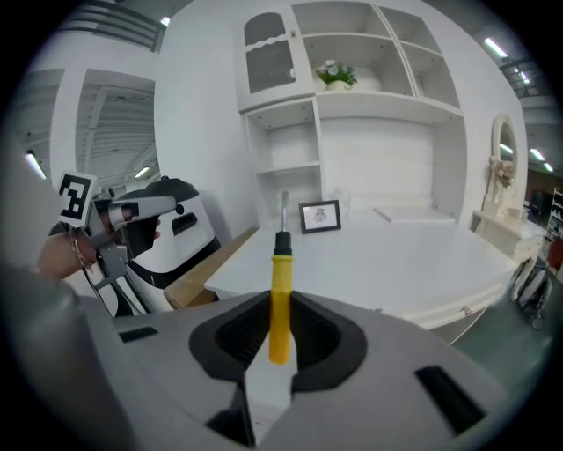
Please tell me the depth of the surface at x=276, y=116 as seen from the camera. A rough figure will do. 47 cm
Which one is farther, camera-wise: the surface at x=190, y=300 or the surface at x=266, y=295? The surface at x=190, y=300
Distance of the surface at x=296, y=287 from the lens? A rough figure will do. 26 cm
What's the depth of the surface at x=259, y=269 in this frame? A rough figure will do. 33 cm
So how far away from us is the surface at x=368, y=235 in this picture? A rough figure will do. 41 cm
I want to know how far the surface at x=356, y=203 is from the camera. A rough figure will do. 66 cm
